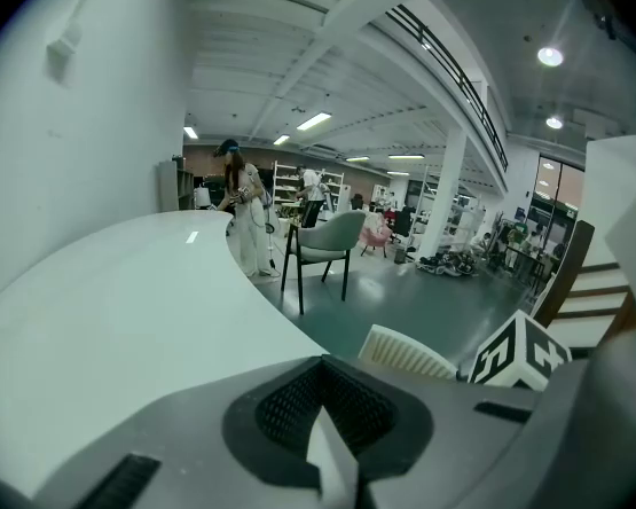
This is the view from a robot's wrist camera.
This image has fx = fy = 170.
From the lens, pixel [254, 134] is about 4.64 m away.
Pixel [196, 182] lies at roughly 4.74 m from the camera.
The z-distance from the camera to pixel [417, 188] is 5.17 m.
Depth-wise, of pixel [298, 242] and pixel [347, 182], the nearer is pixel [298, 242].
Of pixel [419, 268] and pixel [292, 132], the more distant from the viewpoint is pixel [292, 132].
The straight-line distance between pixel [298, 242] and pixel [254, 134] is 5.34 m.
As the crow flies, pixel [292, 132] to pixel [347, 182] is 2.32 m.
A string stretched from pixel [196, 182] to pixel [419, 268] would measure 6.46 m.
